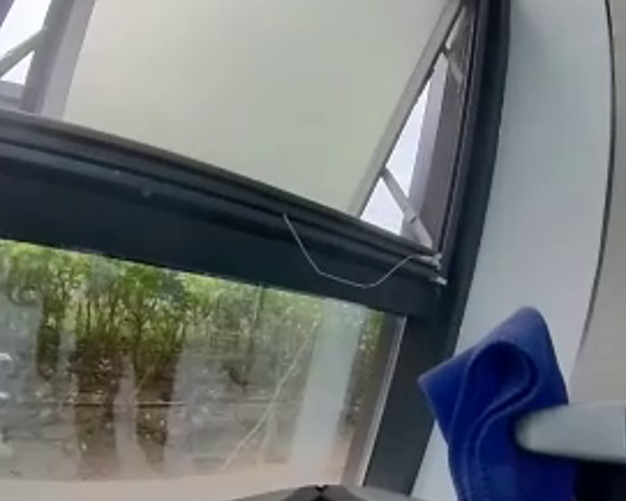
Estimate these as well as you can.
1. Camera-to-cloth located at x=497, y=419 range?
(1) 5.8 inches
(2) 3.2 inches
(1) 5.8 inches
2. Guess how far point x=571, y=49 is from the lens.
(1) 40.9 inches
(2) 24.5 inches
(2) 24.5 inches
3. Which one's nearer, point x=587, y=220 or point x=541, y=472?
(1) point x=587, y=220
(2) point x=541, y=472
(2) point x=541, y=472
